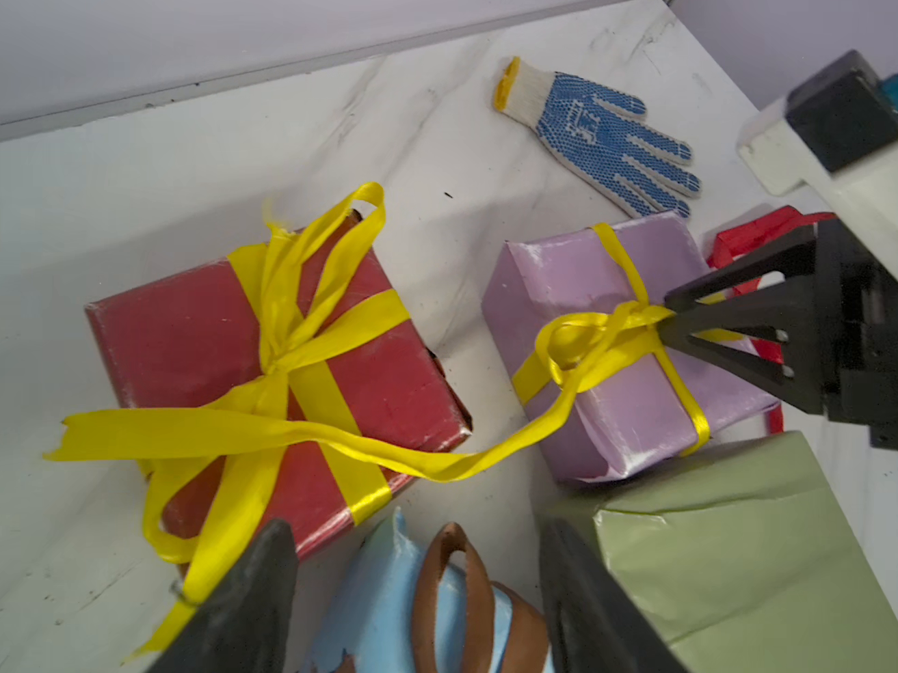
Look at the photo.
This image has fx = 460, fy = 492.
wrist-cam fingertip alignment to the glove	153 millimeters to the right, 22 millimeters up
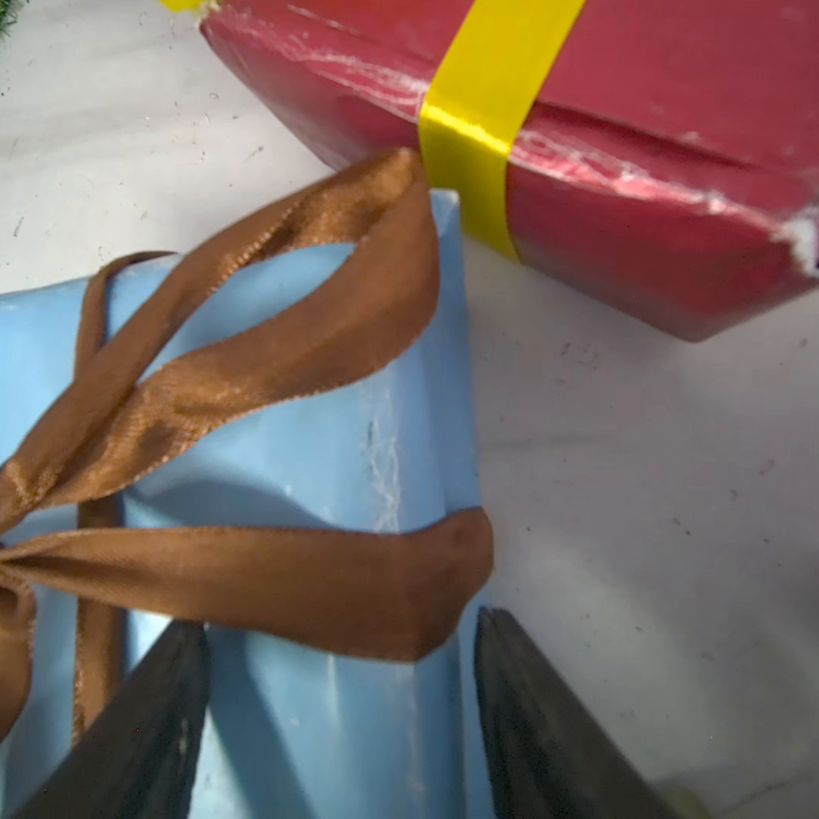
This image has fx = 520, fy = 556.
wrist-cam fingertip alignment to the dark red box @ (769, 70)	64 millimeters to the right, 88 millimeters up
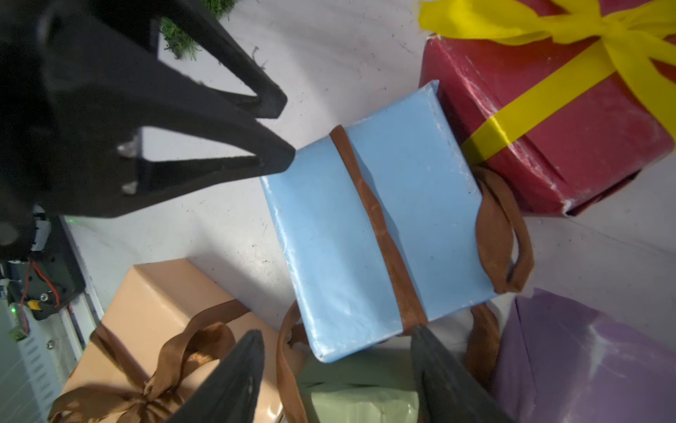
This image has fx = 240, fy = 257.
wrist-cam fingertip alignment to the dark red box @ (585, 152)	142 millimeters to the right, 53 millimeters up
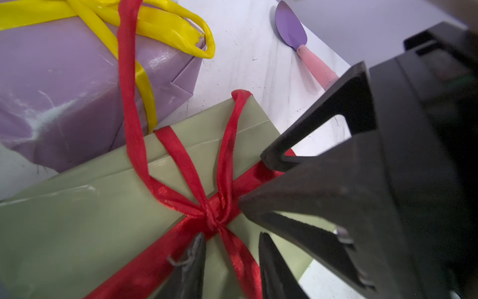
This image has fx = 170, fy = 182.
wrist-cam fingertip alignment to the red ribbon	48 millimeters to the left, 3 millimeters down
